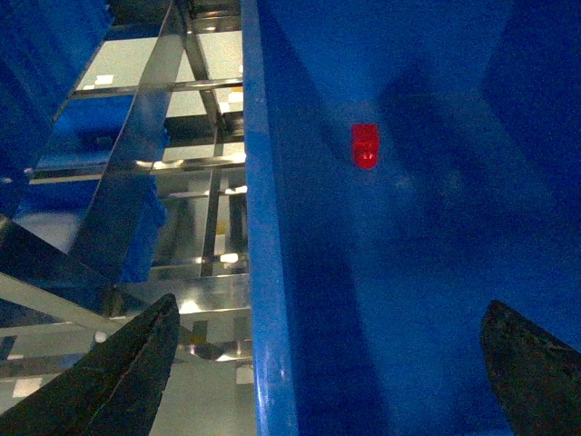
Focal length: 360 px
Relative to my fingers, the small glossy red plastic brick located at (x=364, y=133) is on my right.
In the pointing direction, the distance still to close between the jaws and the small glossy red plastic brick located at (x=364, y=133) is 38.1 centimetres.
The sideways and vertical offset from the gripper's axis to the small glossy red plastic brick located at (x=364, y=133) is 7.1 centimetres to the right and 6.0 centimetres down.
